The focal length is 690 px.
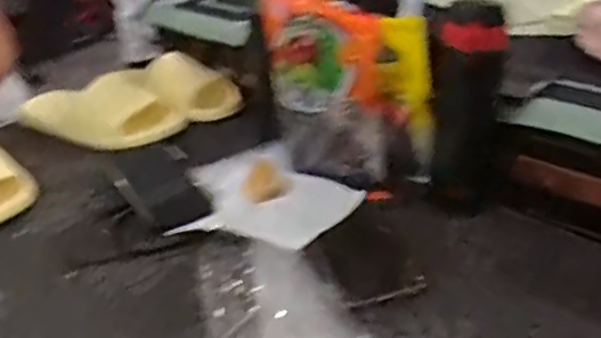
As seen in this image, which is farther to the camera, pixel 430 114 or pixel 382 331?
pixel 430 114

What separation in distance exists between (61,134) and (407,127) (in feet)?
1.584

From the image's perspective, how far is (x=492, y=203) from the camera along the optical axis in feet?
2.430

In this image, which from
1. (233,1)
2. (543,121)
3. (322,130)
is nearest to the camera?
(543,121)

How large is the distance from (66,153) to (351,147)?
0.407 meters

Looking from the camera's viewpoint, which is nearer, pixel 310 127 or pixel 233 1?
pixel 310 127

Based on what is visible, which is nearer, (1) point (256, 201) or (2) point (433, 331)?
(2) point (433, 331)

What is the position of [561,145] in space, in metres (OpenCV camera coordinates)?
(0.252, -0.023, 0.655)

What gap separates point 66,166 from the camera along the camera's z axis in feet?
2.888

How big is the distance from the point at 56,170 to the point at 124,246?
233 millimetres

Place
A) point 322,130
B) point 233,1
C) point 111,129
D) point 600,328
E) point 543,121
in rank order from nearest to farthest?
point 600,328 < point 543,121 < point 322,130 < point 111,129 < point 233,1

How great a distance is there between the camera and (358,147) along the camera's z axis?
2.481 ft

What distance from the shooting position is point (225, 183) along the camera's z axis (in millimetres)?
784

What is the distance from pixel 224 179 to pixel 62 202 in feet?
0.632

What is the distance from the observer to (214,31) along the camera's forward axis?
39.53 inches

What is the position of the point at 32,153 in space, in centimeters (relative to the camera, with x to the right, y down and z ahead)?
(-37.2, -2.1, 96.3)

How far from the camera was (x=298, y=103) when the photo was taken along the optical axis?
2.486 feet

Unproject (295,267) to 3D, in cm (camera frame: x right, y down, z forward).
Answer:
(-0.4, 9.0, 62.9)

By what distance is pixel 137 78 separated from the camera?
1.001 meters

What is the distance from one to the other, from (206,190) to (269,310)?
22.7 cm

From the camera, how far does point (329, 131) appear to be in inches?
29.72

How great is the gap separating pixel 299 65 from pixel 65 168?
1.117 feet

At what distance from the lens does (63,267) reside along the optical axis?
0.684m
